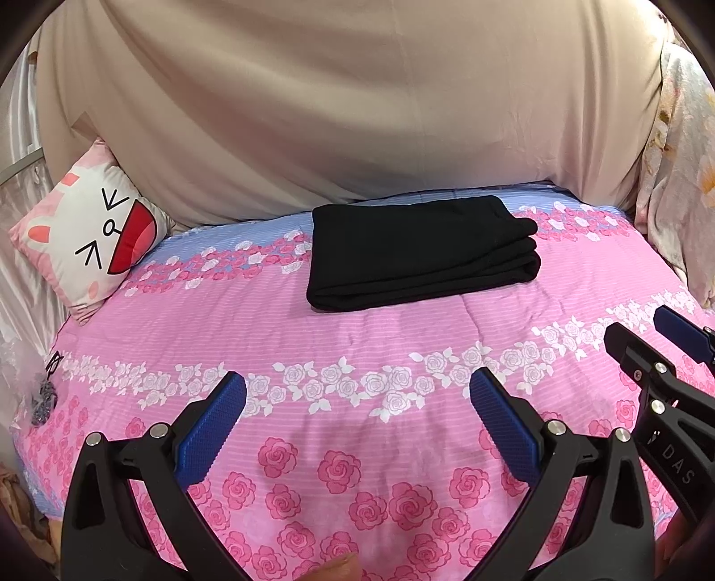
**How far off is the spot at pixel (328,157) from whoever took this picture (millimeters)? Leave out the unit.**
443

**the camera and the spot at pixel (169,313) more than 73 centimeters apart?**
no

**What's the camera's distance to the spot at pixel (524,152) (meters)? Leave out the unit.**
0.422

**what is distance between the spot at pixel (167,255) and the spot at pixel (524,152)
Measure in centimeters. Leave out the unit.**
82.2

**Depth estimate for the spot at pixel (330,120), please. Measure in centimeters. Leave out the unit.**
37.8

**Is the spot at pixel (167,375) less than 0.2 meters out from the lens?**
no

